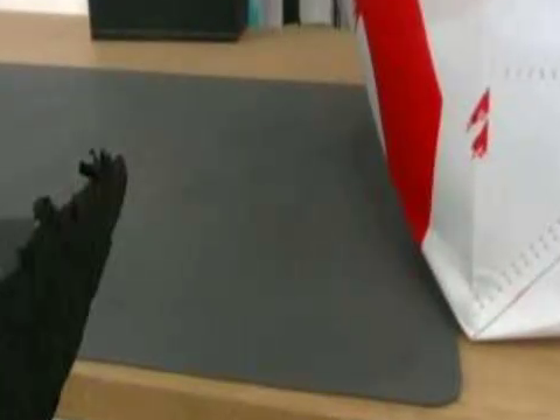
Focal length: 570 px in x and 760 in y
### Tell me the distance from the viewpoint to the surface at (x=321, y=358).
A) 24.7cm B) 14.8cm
A

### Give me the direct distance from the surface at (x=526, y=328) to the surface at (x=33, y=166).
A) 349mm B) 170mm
A

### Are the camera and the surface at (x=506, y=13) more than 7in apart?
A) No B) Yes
B

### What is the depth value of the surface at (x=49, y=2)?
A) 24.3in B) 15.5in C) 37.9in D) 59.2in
C

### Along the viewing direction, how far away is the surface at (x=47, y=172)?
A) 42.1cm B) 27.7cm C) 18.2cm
A

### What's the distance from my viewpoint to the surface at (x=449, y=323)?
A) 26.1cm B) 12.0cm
A

